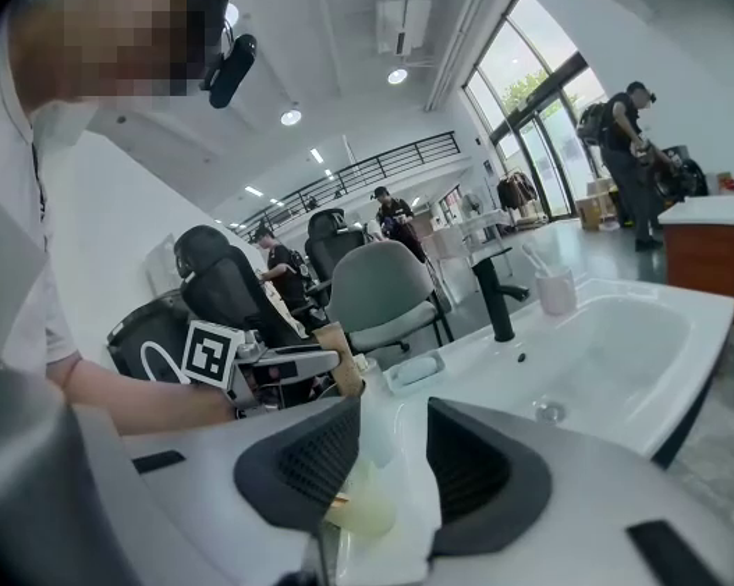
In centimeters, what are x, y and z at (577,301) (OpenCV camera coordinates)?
(47.0, 1.7, 34.1)

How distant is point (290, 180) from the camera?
6098mm

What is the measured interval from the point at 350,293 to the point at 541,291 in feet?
1.792

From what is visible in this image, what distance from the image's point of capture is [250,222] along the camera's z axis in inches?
256.92

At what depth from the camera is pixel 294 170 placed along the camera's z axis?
592.8 cm

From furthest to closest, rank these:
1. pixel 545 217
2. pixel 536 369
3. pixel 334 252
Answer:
pixel 545 217, pixel 334 252, pixel 536 369

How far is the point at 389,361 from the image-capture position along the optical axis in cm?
156.9

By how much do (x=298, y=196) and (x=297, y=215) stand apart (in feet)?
1.830

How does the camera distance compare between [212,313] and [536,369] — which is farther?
[212,313]

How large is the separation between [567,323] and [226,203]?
27.972ft

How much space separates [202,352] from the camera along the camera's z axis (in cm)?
21.7

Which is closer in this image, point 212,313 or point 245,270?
point 245,270

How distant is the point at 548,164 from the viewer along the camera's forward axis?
2.947 meters

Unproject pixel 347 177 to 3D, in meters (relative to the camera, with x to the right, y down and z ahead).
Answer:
(-0.636, -3.454, 5.906)

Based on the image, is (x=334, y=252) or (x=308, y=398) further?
(x=334, y=252)

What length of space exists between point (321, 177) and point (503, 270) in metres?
5.933

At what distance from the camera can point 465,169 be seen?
5.305m

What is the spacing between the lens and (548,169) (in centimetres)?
300.0

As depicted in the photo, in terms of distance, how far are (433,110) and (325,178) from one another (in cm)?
388.1

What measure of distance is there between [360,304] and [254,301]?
406 millimetres

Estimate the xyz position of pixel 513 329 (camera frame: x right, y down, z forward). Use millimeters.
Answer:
(322, 81, 398)

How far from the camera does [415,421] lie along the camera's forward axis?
305 millimetres

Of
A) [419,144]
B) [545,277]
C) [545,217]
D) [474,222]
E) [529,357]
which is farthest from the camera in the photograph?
[419,144]
